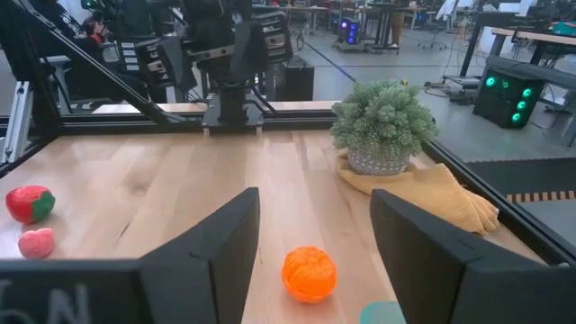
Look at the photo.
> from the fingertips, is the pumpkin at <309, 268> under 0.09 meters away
no
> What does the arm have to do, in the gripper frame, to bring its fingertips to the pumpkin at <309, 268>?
right 0.009 meters, then down 0.132 meters, then forward 0.119 meters
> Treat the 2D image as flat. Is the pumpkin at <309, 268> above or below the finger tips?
below
